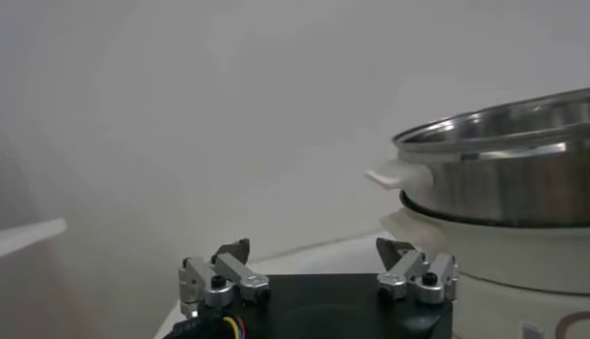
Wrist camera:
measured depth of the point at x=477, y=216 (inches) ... 10
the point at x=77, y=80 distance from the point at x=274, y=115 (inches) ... 15
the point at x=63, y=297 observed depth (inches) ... 28
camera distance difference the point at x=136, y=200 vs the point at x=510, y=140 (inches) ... 17
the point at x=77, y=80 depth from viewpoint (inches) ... 24
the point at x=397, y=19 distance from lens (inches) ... 24
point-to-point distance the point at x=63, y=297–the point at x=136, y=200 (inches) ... 11
